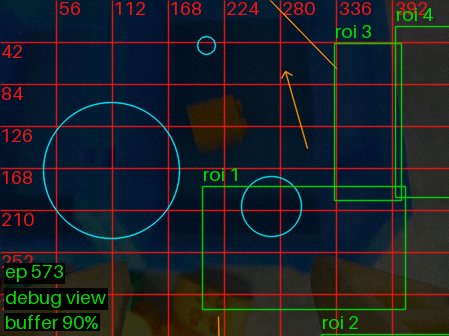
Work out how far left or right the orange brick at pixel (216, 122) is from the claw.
Left 0.1 cm
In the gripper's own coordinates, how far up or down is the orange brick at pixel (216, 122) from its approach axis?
Up 0.3 cm
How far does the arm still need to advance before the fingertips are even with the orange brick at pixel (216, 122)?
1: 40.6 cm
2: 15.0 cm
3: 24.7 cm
2
